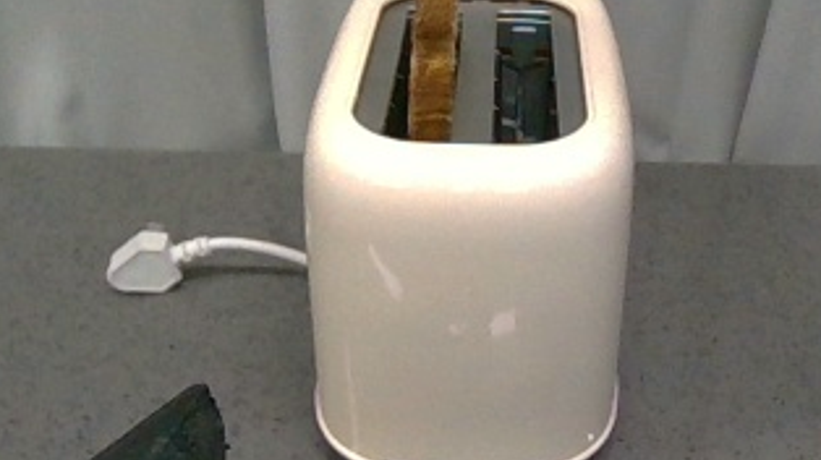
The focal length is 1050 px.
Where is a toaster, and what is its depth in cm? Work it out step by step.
Position in the image: (466, 257)
Opposite edges: (307, 223), (628, 223)
Size in pixels = 628 − 307 = 321 px
True size ≈ 12.1 cm
Distance = focal length × true size / size in pixels = 1050 × 12.1 / 321 = 39.6 cm
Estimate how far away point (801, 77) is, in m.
0.669
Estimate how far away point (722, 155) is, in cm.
71.5
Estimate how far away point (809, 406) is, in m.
0.514
